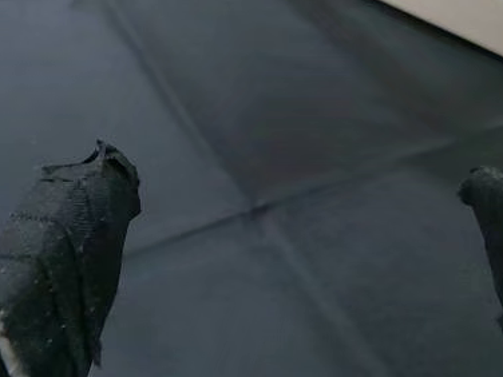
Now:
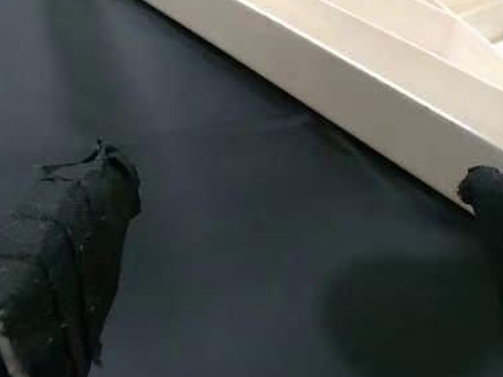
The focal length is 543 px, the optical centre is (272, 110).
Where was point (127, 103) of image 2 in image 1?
[455, 101]
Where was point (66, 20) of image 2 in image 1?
[327, 19]
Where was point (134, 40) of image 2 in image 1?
[399, 36]
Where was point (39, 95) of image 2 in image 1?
[384, 99]
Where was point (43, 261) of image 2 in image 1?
on the gripper
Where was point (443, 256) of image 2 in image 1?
out of view
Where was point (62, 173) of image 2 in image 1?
on the gripper
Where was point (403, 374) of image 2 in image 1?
out of view
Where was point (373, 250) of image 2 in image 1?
out of view
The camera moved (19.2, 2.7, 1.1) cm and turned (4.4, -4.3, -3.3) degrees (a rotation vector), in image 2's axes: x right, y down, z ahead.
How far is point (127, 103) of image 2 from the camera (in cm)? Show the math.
In image 1: (455, 101)
Lens distortion: small
Without the rotation = (455, 101) rotated by (-4.4, 4.3, 3.3) degrees = (501, 155)
Disparity in x = 501 - 127 = 374 px
Pixels from centre = 501 - 272 = 229 px
Depth = (focal length × move right - pixels from centre × move ahead) / disparity = (543 × 19.2 - 229 × 1.1) / 374 = (10425.6 - 251.9) / 374 = 10173.7 / 374 = 27.2 cm
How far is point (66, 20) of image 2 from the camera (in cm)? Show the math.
In image 1: (327, 19)
Lens distortion: small
Without the rotation = (327, 19) rotated by (-4.4, 4.3, 3.3) degrees = (372, 65)
Disparity in x = 372 - 66 = 306 px
Pixels from centre = 372 - 272 = 100 px
Depth = (focal length × move right - pixels from centre × move ahead) / disparity = (543 × 19.2 - 100 × 1.1) / 306 = (10425.6 - 110) / 306 = 10315.6 / 306 = 33.7 cm
